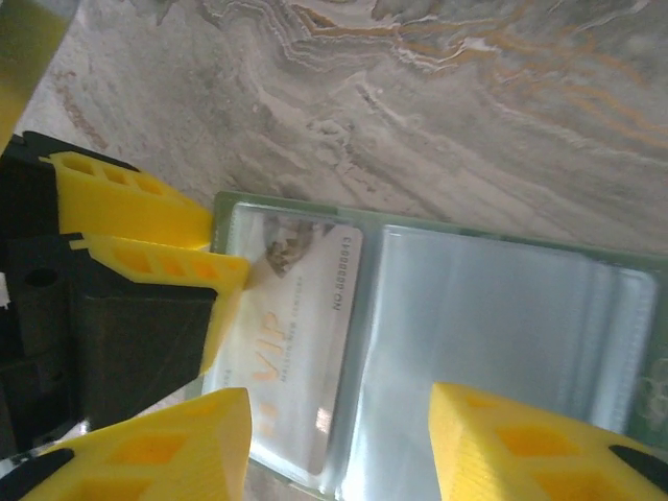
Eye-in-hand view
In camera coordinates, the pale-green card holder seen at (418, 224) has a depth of 5.2 in.
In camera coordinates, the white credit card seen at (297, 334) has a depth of 5.8 in.
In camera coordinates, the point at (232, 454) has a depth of 3.2 in.
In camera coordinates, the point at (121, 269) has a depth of 4.1 in.
